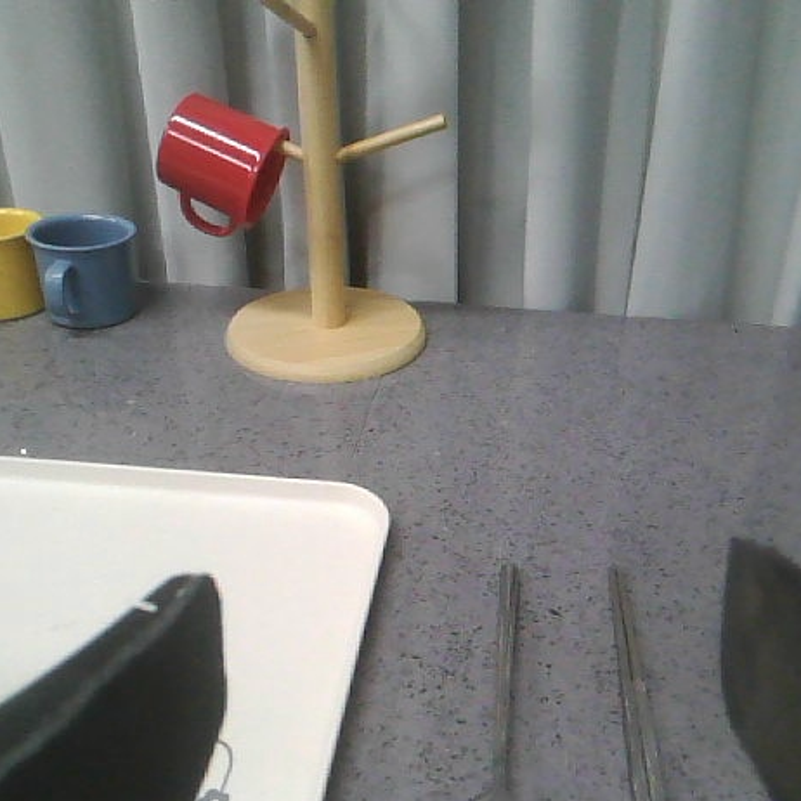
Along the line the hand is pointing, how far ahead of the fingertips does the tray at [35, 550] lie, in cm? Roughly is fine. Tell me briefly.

Around 28 cm to go.

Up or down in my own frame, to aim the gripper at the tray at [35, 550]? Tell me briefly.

The gripper should go down.

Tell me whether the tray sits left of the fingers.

yes

